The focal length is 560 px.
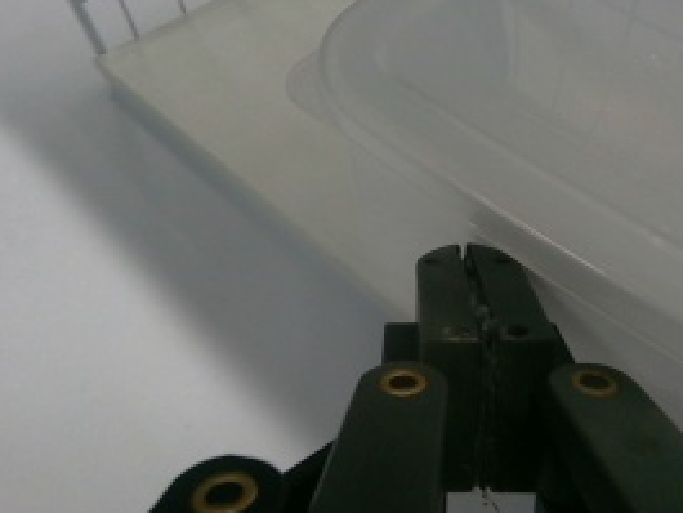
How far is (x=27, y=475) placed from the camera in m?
0.16

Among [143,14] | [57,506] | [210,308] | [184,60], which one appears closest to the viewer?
[57,506]

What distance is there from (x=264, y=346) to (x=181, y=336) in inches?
1.02

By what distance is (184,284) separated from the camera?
0.19 m

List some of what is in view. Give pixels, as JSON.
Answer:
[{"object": "clear plastic container", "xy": [671, 145]}]

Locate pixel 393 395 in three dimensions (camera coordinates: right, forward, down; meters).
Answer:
(0.007, 0.070, 0.017)

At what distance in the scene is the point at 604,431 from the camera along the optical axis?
6.0cm

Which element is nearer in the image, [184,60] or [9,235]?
[9,235]

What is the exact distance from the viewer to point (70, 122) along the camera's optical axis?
9.60 inches

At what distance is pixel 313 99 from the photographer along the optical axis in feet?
0.70

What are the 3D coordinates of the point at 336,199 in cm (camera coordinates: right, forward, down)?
(-0.1, 18.2, -1.8)

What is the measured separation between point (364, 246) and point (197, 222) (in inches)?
2.61

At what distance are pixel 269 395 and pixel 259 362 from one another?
0.01 meters

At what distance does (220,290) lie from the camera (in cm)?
18.5

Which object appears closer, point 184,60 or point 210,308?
point 210,308

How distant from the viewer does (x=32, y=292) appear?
0.19m

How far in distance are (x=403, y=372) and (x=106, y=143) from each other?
197 millimetres

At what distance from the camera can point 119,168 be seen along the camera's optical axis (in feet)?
0.74
